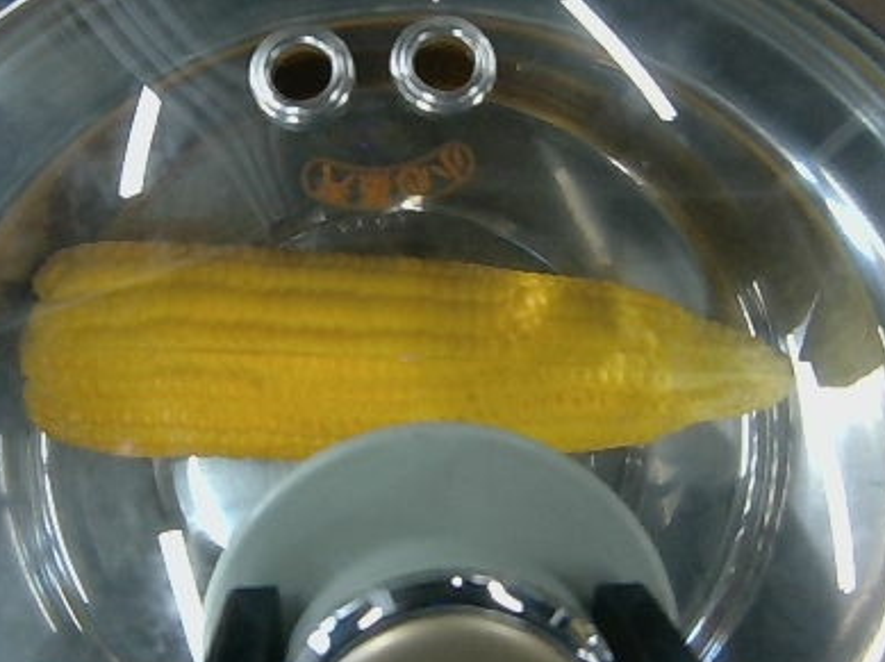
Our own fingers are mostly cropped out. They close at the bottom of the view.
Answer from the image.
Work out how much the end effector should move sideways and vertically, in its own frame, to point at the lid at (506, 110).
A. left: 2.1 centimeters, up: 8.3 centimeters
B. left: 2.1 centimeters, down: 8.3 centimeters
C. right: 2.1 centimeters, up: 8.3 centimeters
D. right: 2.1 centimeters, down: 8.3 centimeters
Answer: C.
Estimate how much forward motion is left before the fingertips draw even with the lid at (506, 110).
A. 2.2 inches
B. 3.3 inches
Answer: B.
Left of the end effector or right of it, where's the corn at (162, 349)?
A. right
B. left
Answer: B.
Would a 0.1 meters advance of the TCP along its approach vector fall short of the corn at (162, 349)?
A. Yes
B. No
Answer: B.
